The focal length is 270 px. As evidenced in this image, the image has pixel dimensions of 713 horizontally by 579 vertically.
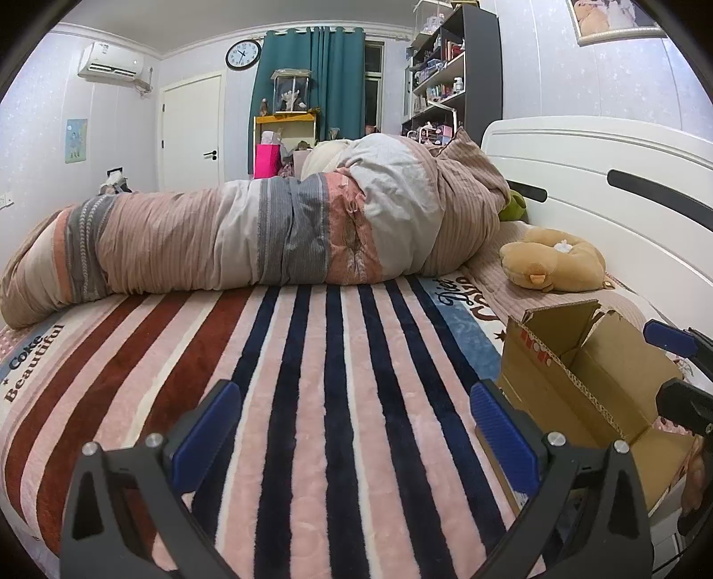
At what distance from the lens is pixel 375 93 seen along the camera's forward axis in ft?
7.765

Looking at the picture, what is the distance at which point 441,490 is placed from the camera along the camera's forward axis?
223 millimetres

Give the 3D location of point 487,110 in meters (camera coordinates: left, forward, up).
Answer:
(-0.756, 1.145, 1.091)

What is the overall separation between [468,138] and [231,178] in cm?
285.0

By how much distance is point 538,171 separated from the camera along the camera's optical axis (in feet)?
2.715

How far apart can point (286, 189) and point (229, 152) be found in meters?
2.710

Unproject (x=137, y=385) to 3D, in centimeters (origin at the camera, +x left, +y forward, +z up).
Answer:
(33.2, 30.2, -12.8)

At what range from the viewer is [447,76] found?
1364 mm

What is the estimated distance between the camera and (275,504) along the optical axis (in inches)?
8.01

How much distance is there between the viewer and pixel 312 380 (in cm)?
37.3

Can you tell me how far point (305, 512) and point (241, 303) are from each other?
17.61 inches

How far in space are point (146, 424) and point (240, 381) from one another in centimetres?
15.7

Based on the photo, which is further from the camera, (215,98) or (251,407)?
(215,98)

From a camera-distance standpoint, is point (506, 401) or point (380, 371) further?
point (380, 371)

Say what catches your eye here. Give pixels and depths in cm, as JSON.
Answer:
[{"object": "striped bed", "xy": [312, 401], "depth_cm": 33.6}]

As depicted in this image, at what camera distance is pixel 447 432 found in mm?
294

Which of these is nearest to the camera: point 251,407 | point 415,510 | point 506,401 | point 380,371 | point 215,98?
point 506,401

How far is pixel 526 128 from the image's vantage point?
85.7 cm
